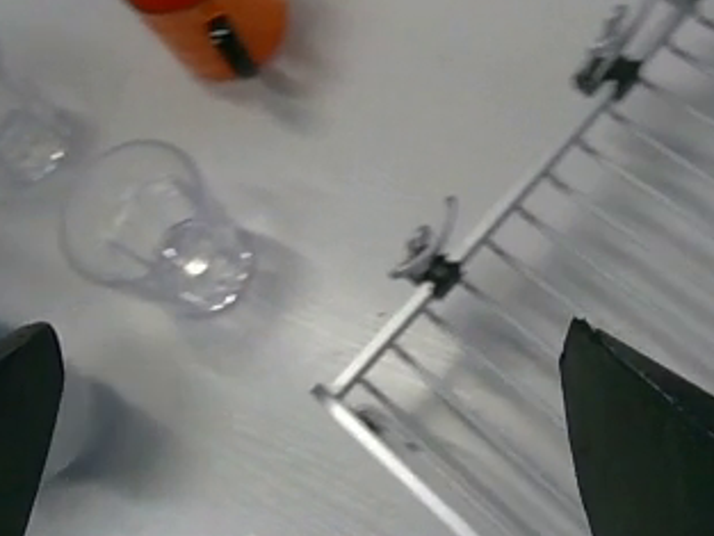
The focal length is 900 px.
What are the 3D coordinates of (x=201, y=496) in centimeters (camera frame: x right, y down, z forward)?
(-8.7, 12.6, 50.1)

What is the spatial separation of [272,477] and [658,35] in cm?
30.7

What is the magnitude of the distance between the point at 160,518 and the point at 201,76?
0.28 metres

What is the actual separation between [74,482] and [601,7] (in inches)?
16.56

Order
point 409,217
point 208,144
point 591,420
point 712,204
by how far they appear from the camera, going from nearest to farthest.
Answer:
point 591,420
point 712,204
point 409,217
point 208,144

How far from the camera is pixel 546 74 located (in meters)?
0.53

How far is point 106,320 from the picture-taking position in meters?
0.56

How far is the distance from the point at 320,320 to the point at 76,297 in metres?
0.17

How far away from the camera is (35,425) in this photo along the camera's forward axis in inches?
5.40

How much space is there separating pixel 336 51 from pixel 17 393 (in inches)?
18.68

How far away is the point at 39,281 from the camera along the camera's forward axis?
577mm

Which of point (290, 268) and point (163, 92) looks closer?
point (290, 268)

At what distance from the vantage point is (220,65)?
565 millimetres

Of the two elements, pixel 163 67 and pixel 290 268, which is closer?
pixel 290 268

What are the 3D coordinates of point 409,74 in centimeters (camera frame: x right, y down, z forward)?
(3.2, -12.1, 55.5)

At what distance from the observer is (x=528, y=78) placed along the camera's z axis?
20.99 inches

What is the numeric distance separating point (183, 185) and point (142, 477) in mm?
179

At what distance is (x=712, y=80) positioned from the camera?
502 mm

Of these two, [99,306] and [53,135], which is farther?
[53,135]

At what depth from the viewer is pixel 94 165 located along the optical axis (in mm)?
588

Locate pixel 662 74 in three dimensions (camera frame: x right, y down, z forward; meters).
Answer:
(0.175, -0.111, 0.512)

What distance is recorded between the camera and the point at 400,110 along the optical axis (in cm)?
54.9

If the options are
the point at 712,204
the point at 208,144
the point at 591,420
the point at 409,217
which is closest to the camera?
the point at 591,420
